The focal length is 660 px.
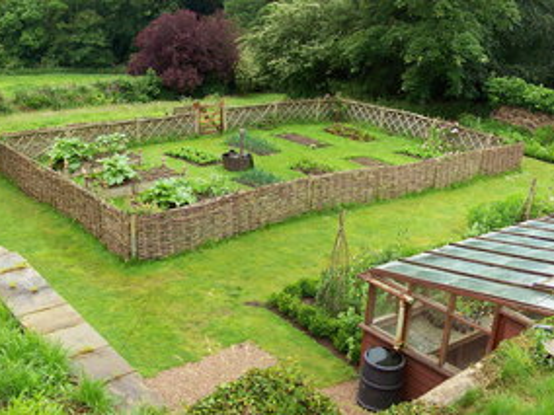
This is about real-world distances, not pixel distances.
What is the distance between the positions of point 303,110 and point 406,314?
20457 mm

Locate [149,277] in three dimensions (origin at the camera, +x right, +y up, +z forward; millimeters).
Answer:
(-2400, -1315, 12365)

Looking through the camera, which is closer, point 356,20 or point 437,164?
point 437,164

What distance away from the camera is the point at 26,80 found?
45.6 metres

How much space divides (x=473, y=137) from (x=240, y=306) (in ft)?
45.0

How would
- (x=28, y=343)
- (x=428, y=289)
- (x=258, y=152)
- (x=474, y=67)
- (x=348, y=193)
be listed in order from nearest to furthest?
1. (x=28, y=343)
2. (x=428, y=289)
3. (x=348, y=193)
4. (x=258, y=152)
5. (x=474, y=67)

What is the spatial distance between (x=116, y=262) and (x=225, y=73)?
27.8 metres

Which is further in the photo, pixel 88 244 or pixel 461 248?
pixel 88 244

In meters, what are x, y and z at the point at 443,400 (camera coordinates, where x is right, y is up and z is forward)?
(1.35, -1.57, 5.45)

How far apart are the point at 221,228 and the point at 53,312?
635 cm

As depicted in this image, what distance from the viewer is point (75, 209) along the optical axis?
48.7ft

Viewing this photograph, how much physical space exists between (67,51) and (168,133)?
109 feet

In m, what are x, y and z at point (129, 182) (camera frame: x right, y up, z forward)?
(-3.90, 0.67, 17.43)

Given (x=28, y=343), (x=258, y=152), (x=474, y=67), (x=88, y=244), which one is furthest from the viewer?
(x=474, y=67)

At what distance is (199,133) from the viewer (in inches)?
988

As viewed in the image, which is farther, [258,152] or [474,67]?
[474,67]

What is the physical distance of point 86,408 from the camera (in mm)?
6024

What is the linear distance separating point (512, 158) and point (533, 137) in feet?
17.3

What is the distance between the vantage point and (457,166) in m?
19.4

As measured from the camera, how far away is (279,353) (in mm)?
10116

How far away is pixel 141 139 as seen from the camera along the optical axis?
23.3 meters

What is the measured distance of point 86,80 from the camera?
43732 millimetres

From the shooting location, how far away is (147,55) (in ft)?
127
